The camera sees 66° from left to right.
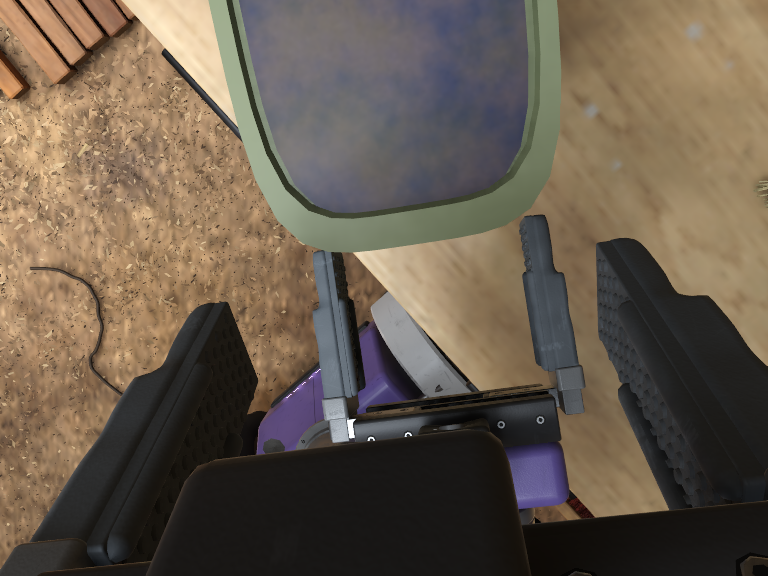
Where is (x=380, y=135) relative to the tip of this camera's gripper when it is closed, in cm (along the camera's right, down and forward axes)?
(-0.9, -5.6, 3.0)

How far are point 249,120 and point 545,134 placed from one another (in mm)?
93

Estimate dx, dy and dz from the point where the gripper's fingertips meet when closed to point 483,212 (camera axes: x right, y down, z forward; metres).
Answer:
(0.024, -0.032, 0.030)

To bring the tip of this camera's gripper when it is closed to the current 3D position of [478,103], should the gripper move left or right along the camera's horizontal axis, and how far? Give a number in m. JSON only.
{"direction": "right", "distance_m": 0.021}

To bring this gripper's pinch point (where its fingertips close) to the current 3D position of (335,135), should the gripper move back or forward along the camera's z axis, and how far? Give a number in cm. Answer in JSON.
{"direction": "forward", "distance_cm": 3.1}

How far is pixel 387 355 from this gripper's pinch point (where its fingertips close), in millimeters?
977

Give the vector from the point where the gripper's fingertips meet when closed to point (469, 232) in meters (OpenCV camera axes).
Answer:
(0.020, -0.026, 0.032)

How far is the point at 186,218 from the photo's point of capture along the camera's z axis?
1393mm

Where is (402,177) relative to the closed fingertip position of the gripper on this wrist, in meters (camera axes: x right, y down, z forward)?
(-0.002, -0.043, 0.032)

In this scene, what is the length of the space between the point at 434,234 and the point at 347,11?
0.07 metres

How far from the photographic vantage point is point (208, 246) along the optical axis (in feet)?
4.61

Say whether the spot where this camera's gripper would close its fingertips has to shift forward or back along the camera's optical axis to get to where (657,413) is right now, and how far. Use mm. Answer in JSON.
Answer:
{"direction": "back", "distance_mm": 43}

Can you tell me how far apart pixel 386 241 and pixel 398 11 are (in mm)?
70

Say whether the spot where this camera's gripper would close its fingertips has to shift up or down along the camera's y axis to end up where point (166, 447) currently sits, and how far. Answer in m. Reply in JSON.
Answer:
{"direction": "down", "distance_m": 0.023}

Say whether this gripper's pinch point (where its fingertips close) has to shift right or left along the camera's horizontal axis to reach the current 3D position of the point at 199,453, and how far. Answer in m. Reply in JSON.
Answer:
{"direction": "left", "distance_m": 0.048}

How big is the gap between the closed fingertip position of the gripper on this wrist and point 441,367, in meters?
0.90

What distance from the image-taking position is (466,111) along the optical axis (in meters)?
0.18

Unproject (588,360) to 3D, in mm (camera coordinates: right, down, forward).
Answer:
(164, 58, 474)

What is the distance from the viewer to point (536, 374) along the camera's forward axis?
480 millimetres

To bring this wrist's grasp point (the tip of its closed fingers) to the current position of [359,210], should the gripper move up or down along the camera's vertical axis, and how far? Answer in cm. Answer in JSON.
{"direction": "up", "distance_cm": 3.3}
